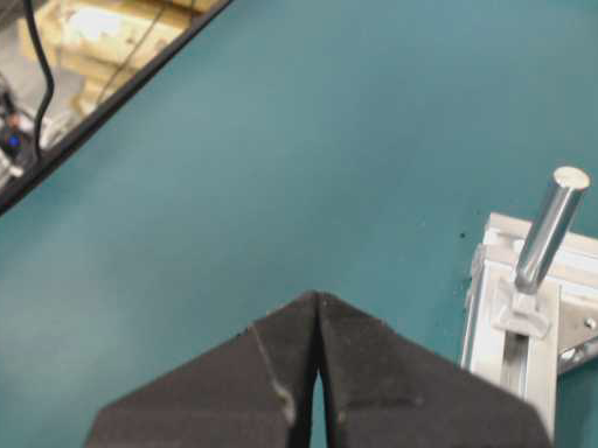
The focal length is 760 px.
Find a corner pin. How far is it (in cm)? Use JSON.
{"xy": [550, 239], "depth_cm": 25.7}
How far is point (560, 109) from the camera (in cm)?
44.1
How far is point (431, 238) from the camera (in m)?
0.35
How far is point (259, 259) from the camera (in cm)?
32.6
